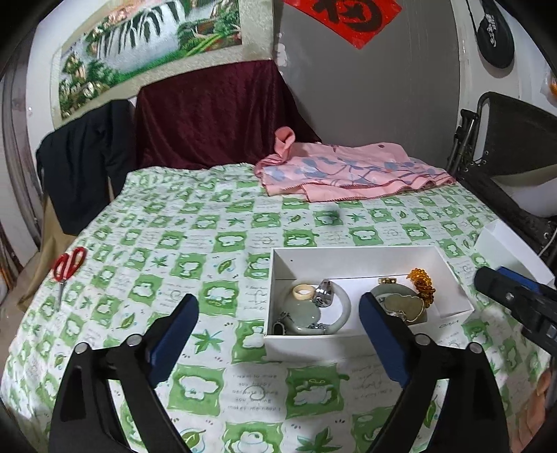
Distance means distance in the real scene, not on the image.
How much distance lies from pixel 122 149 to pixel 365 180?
779 millimetres

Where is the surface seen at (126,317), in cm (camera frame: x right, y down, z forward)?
(-16.6, 8.8, 17.8)

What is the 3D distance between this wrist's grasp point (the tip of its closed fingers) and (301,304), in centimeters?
7.5

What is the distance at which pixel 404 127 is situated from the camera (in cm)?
63.8

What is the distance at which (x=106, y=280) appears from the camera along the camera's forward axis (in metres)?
0.219

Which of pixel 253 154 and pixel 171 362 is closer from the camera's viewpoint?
pixel 171 362

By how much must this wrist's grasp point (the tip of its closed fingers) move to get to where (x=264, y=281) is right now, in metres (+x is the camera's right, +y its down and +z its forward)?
(-0.016, 0.013, 0.096)

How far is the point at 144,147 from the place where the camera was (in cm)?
50.2

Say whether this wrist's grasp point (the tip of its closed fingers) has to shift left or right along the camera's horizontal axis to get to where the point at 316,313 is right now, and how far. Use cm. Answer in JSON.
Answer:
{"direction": "right", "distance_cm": 3.5}

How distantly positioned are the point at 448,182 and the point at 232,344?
64.7 cm

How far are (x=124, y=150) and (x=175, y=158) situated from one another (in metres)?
0.284

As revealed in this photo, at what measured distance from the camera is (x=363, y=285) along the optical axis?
0.214 m

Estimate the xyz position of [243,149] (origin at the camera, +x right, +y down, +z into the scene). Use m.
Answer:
(-0.093, -0.226, 0.513)

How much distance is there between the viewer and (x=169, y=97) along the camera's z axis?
1.414ft

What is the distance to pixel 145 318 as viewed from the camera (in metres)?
0.181

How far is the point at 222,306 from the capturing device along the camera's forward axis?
200mm

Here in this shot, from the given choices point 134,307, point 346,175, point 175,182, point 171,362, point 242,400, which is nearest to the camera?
point 171,362

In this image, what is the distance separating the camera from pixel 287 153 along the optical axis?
0.508 metres

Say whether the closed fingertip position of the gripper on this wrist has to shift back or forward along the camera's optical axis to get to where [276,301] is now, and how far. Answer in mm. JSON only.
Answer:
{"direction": "forward", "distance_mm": 66}

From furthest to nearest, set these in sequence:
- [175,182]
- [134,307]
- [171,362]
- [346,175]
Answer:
[175,182] > [346,175] > [134,307] > [171,362]

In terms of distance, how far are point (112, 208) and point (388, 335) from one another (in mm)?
559

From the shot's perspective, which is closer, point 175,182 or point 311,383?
point 311,383

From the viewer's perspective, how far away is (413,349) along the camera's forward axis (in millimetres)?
59

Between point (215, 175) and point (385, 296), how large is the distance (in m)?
0.430

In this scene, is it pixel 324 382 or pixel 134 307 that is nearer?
pixel 324 382

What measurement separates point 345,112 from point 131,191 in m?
0.722

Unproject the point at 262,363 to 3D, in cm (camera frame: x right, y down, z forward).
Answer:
(-1.4, 10.3, 15.3)
